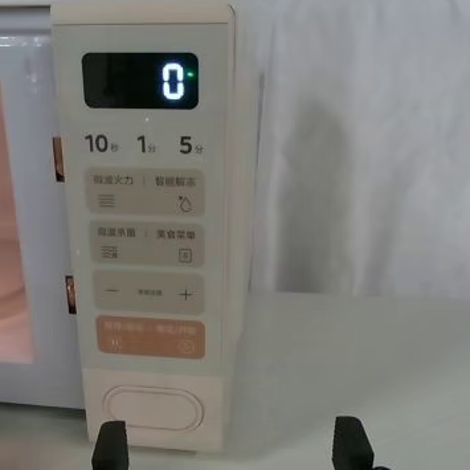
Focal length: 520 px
How far is the wide oval cream button at x=146, y=407 from where the picture was taken, in inches? -> 12
Figure out the length of the wide oval cream button at x=146, y=407. Measure in inches. -> 2
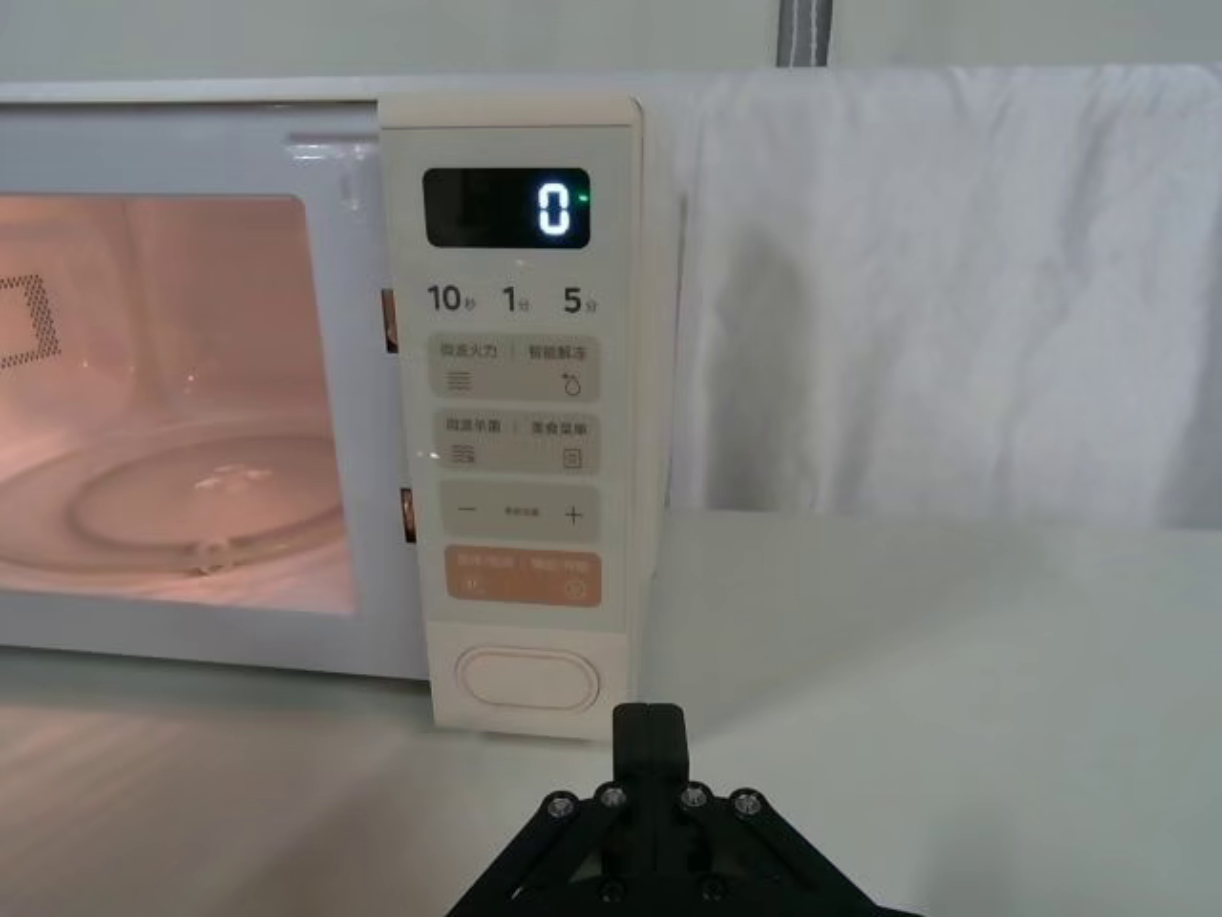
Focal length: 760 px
How far is the wide oval cream button at x=503, y=677 from where the picture was taken, in inches? -> 12
